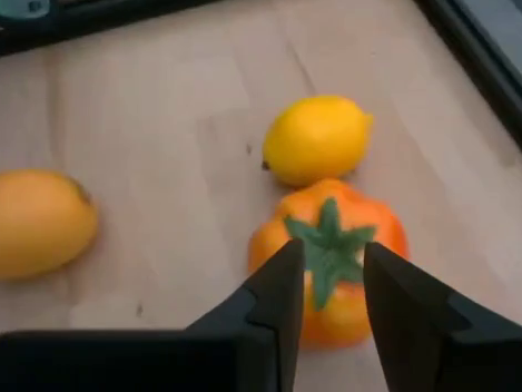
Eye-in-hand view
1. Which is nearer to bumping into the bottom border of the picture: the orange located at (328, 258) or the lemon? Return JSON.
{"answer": "the orange"}
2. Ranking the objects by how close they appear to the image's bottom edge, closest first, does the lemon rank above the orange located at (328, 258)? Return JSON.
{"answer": "no"}
